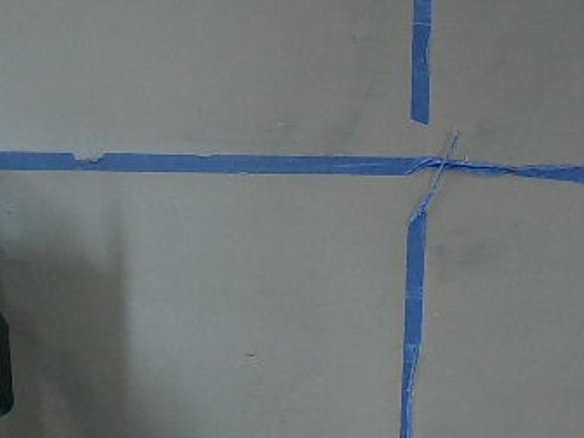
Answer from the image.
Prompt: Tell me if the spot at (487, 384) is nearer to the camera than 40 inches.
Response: yep

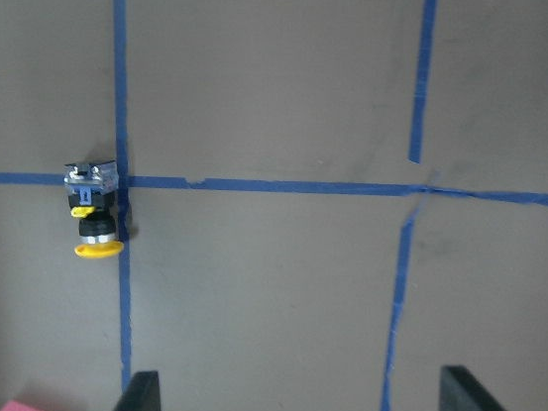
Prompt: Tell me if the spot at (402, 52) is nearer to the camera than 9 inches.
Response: nope

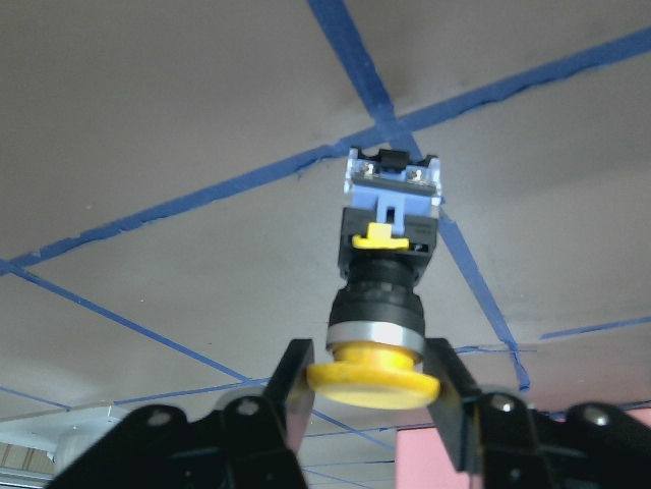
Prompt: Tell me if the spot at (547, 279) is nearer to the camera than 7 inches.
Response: nope

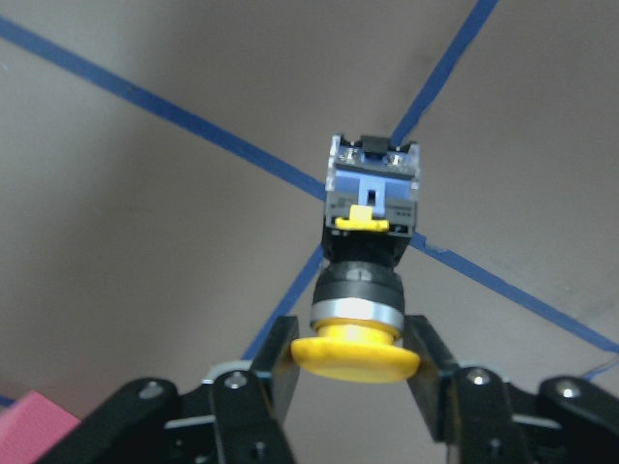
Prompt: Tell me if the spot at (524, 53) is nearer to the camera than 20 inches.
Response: yep

